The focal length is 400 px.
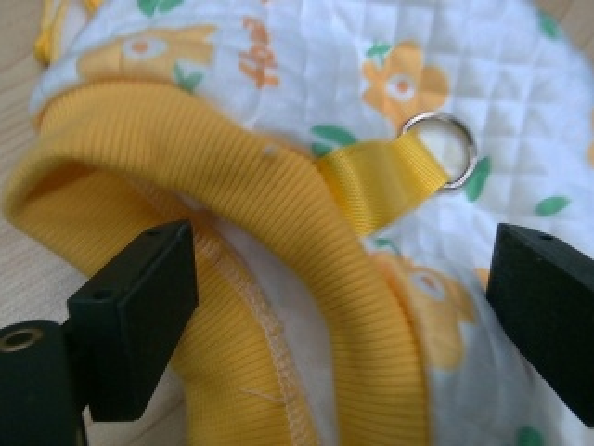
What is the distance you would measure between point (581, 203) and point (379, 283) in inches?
2.78

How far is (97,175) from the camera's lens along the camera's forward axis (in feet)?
0.33

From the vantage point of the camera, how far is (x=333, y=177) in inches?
3.38

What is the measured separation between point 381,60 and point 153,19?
68mm

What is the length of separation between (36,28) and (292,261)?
130 mm

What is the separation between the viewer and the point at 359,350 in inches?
3.05

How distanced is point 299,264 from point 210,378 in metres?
0.04

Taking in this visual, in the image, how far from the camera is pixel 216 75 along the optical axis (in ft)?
0.29

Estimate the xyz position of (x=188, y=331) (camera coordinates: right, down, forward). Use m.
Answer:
(-0.025, 0.025, 0.094)

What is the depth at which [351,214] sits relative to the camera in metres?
0.09

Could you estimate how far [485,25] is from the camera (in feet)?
0.40

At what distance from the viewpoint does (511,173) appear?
0.378 feet

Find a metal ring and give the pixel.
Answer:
[440,147]

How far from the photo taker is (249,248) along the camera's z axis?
0.10 m

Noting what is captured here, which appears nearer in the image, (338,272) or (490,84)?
(338,272)

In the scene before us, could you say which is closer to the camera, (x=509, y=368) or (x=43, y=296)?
(x=509, y=368)

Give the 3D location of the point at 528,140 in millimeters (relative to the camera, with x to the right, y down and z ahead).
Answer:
(67, -24, 115)

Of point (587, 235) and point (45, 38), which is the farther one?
point (45, 38)
